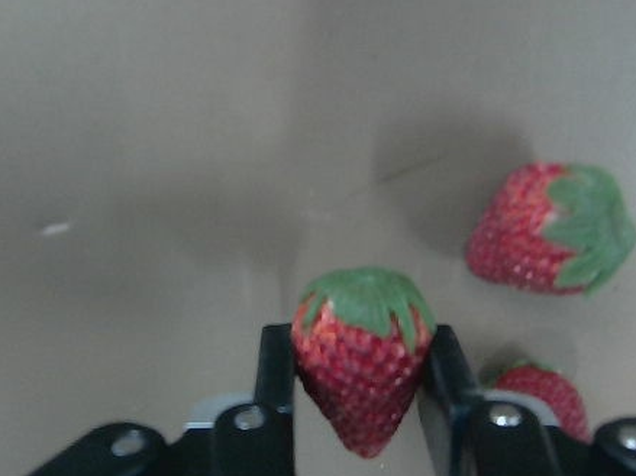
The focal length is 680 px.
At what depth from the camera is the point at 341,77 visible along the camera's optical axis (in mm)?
146

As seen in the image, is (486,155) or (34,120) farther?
(486,155)

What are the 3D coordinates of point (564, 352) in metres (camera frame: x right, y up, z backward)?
(0.072, -0.033, -0.200)

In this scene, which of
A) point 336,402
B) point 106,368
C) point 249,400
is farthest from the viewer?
point 106,368

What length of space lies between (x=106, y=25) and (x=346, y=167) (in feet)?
0.20

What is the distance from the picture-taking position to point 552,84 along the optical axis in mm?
158

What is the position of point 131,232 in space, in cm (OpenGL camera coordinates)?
(-4.2, 0.1, -15.3)

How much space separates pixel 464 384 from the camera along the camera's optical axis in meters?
0.13

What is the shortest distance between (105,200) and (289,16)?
56mm

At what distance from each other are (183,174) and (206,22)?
0.03 metres

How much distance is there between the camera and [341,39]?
0.14 meters

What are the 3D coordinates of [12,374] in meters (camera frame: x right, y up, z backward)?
(-0.074, -0.033, -0.164)

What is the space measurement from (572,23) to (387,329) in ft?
0.27

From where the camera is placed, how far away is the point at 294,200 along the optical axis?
0.16m

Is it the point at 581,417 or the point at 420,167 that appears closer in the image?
the point at 420,167

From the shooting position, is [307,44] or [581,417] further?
[581,417]

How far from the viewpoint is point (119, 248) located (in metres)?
0.15

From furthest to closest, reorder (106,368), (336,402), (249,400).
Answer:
(106,368), (336,402), (249,400)

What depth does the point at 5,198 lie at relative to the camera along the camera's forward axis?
5.65 inches

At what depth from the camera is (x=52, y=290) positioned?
0.512 feet

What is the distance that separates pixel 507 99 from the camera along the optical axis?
0.517 feet

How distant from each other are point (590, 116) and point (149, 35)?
0.345 feet

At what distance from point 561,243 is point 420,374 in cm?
4.2
